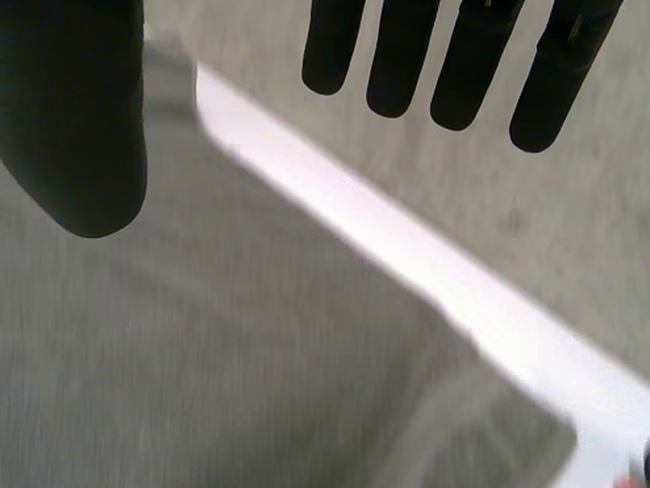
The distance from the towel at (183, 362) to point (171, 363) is 8 mm.
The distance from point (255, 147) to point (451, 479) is 448 mm.
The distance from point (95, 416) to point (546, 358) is 438 mm.
